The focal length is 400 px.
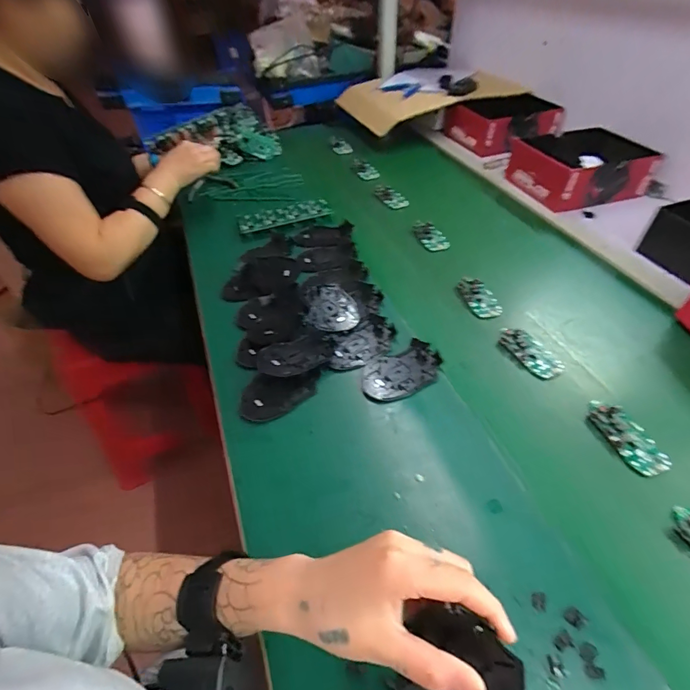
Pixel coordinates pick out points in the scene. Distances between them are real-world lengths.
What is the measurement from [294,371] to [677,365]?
21.29 inches

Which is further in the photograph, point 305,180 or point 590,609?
point 305,180

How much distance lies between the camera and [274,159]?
1.083 metres

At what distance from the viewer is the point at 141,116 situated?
1.348 meters

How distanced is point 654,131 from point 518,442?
1.106 metres

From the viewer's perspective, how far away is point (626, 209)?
82.9 centimetres

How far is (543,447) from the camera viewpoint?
46.7 centimetres

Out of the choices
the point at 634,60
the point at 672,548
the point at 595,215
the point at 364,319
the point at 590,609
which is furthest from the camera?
the point at 634,60

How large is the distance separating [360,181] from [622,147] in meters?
0.622

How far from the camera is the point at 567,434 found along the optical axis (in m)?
0.481

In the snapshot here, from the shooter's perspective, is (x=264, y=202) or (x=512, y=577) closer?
(x=512, y=577)

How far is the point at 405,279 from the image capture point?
0.714 meters

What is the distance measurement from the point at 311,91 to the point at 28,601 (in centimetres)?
150.7

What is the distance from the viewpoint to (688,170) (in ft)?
3.599

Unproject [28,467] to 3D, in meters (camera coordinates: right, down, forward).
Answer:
(-1.021, 0.394, 1.294)

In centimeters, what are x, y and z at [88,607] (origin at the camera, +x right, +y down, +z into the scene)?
(-19.0, 19.5, 29.8)

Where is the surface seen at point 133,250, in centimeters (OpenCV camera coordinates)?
(-39.4, -17.6, 74.9)

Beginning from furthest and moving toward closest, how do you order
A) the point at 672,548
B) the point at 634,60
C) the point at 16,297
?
the point at 16,297 → the point at 634,60 → the point at 672,548

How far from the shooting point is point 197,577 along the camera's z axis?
0.319m

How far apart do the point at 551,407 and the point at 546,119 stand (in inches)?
34.59

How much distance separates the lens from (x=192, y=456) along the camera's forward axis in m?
1.272

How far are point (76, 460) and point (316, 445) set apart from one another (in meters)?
1.203

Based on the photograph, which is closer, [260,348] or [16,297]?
[260,348]
